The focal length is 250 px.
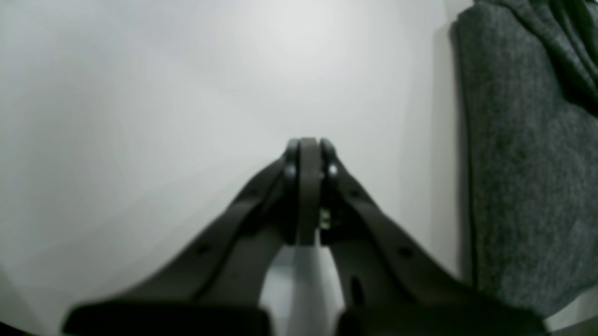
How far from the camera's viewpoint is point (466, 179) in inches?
5.29

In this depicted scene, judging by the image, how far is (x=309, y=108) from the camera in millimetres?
125

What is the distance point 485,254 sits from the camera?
0.425 ft

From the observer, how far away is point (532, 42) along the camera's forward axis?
11.9 cm

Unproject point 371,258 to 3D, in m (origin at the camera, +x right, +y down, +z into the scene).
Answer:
(0.017, 0.023, 0.066)

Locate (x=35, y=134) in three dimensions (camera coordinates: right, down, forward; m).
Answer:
(-0.127, -0.017, 0.118)

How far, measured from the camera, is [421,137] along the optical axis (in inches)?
5.12

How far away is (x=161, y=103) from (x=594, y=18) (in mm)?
211

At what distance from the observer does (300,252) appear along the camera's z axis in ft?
0.42

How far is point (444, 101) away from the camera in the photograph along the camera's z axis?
13.0cm

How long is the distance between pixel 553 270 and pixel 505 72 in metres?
0.10

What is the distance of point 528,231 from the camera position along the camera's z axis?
4.71 inches

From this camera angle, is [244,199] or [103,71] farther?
[103,71]

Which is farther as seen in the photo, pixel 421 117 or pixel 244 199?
pixel 421 117

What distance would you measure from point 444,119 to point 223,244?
123 mm

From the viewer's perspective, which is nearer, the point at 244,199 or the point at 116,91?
the point at 244,199

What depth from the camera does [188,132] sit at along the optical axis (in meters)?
0.12

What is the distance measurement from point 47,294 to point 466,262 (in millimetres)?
217

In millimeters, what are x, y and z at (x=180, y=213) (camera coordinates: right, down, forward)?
(-61, 21, 125)

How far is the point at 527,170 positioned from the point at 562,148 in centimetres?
1.9

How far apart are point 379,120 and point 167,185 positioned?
0.11m
